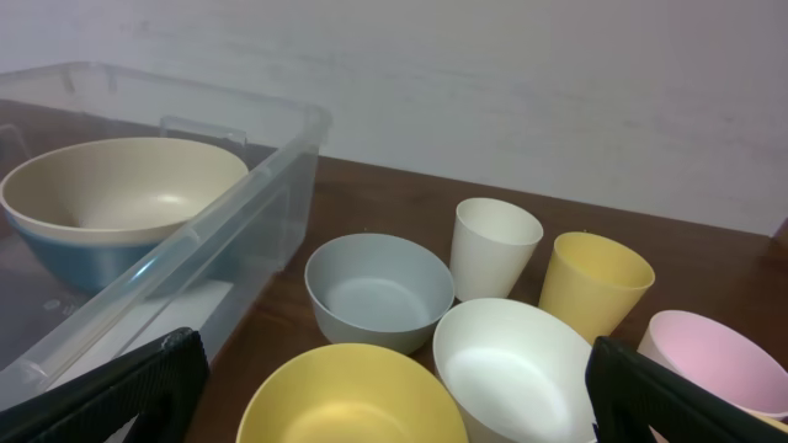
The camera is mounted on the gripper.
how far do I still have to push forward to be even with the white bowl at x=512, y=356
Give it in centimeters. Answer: 17.3 centimeters along the approach axis.
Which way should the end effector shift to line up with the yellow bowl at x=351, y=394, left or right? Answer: Left!
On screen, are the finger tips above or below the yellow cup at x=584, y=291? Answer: In the camera image, the finger tips are below the yellow cup at x=584, y=291.
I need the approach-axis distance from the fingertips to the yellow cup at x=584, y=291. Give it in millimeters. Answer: 180 millimeters more.
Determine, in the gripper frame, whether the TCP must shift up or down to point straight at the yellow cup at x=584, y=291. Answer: Move the gripper down.
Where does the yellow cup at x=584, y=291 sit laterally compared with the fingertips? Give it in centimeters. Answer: Maybe 14.5 centimeters right.
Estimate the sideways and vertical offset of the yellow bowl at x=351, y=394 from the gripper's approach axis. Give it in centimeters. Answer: Go 2.6 centimeters left and 14.2 centimeters down.
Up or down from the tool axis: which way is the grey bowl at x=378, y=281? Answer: The gripper should go down.
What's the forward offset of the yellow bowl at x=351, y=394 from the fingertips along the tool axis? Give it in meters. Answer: About 0.119 meters along the axis.
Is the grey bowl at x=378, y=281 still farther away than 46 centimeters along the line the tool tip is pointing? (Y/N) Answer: N
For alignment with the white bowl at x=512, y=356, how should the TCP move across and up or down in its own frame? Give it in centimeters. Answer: Move 9.7 centimeters right and 16.0 centimeters down.
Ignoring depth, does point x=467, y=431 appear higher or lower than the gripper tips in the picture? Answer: In the picture, point x=467, y=431 appears lower than the gripper tips.
